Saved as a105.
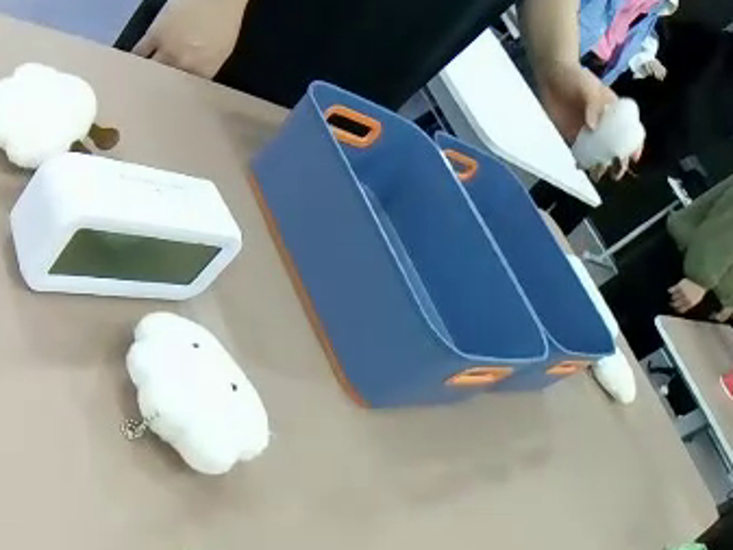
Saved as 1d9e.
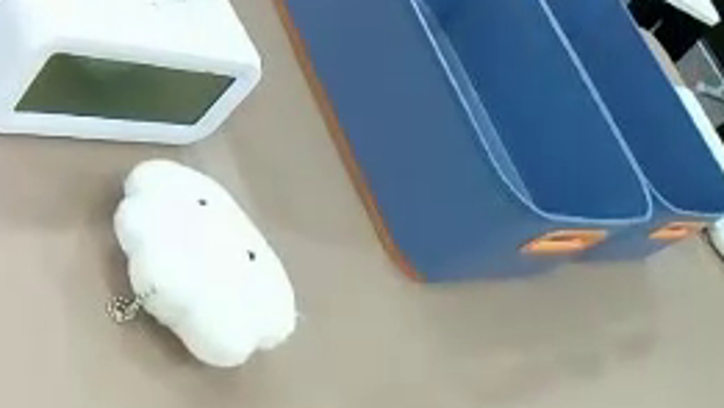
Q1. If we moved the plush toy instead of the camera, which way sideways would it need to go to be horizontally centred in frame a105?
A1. right

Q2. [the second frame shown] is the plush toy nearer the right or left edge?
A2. left

